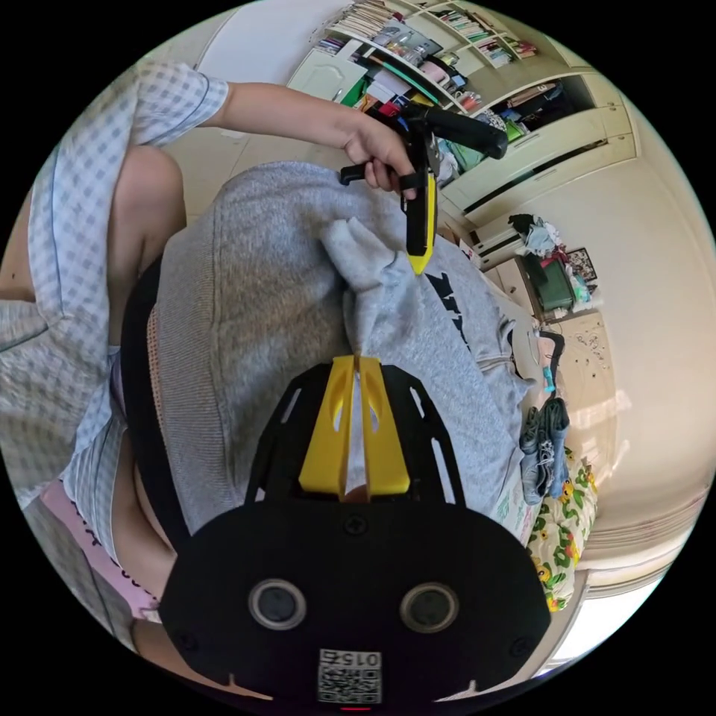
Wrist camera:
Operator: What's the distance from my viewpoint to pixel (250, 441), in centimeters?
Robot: The depth is 14.9 centimeters.
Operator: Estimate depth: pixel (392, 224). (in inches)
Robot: It's roughly 13.4 inches from the lens.
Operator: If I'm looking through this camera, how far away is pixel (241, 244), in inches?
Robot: Depth: 6.5 inches.
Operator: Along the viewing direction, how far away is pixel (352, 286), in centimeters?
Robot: Looks like 21.0 centimeters.
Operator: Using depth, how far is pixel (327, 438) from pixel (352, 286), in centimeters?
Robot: About 17.2 centimeters apart.
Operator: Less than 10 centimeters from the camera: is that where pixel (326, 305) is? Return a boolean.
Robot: false
